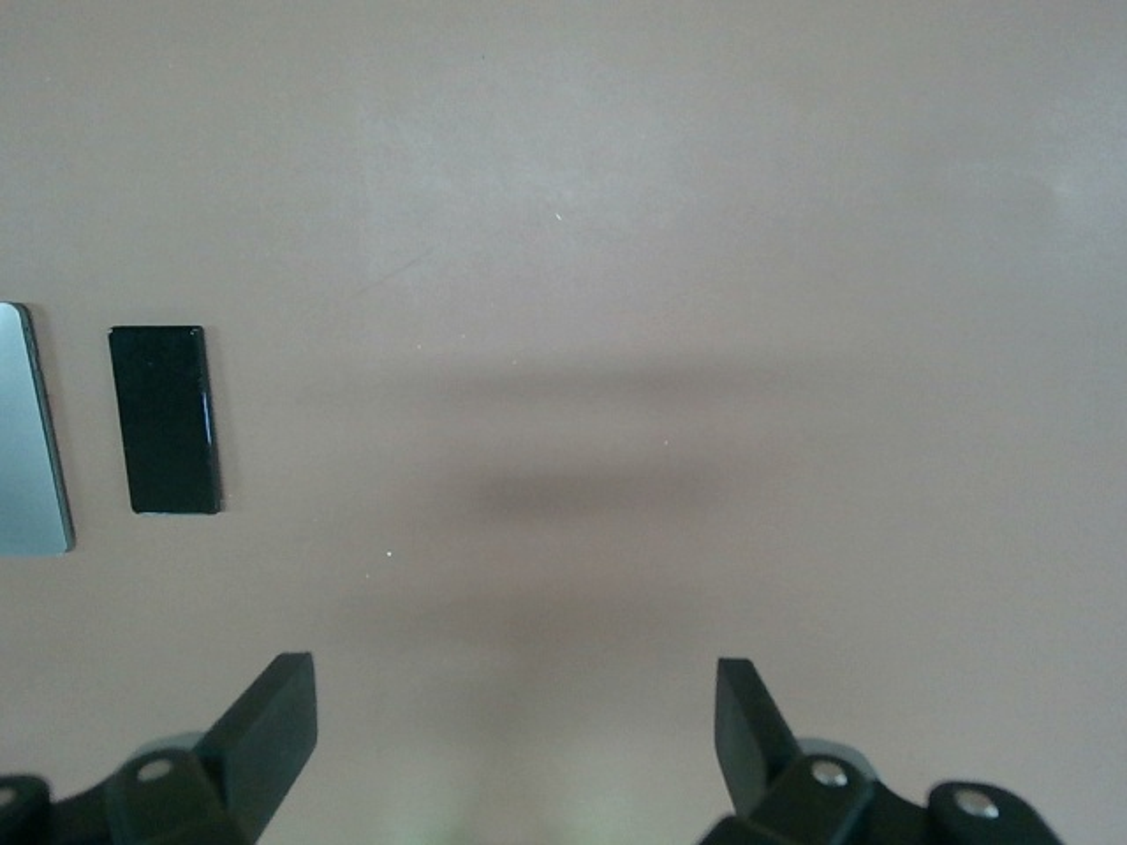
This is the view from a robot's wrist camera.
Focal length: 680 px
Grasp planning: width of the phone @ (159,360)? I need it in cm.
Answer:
Approx. 7.7 cm
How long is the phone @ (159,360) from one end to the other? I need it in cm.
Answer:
Approx. 15.7 cm
